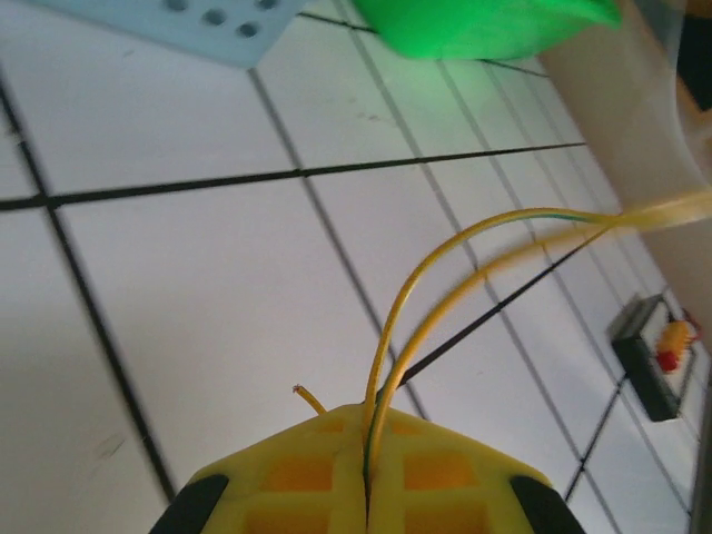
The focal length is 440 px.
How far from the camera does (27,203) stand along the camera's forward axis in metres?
0.121

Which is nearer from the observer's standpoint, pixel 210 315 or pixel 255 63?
pixel 210 315

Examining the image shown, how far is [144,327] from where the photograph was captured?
12.8 centimetres

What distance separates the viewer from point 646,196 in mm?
580

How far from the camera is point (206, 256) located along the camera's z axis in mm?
150

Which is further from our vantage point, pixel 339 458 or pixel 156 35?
pixel 156 35

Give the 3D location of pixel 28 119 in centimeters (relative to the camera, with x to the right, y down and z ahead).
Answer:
(-9.7, -4.5, 13.0)

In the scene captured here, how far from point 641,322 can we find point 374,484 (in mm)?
386

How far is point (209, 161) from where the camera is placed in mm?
166

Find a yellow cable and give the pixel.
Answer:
(634, 217)

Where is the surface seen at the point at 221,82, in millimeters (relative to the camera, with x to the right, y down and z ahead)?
(-56, -80, 187)

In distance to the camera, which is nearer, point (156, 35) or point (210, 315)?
point (210, 315)

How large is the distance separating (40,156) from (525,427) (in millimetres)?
237

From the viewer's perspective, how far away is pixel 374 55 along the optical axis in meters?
0.284

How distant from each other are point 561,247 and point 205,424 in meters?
0.321

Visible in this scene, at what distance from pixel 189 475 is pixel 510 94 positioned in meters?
0.438

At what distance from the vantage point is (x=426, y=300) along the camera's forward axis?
0.713 ft

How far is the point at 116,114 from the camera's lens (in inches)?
5.87
